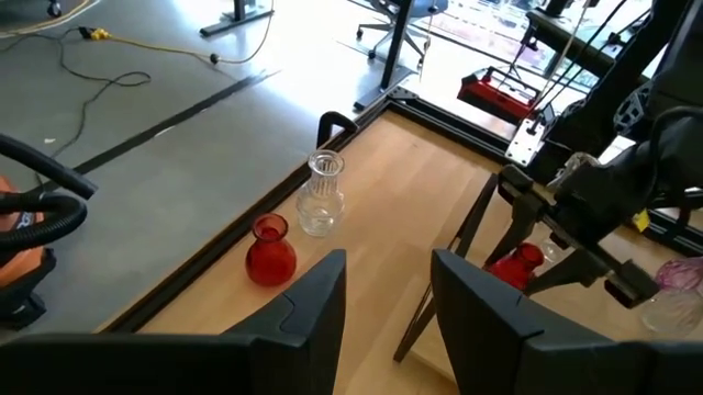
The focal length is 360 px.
Quick one: lateral offset from the jaws to the red vase at [271, 252] in m? -> left by 0.117
Would moving the gripper 0.54 metres in its pointing direction leave it still before the red vase at [271, 252]? Reply YES or NO. -> NO
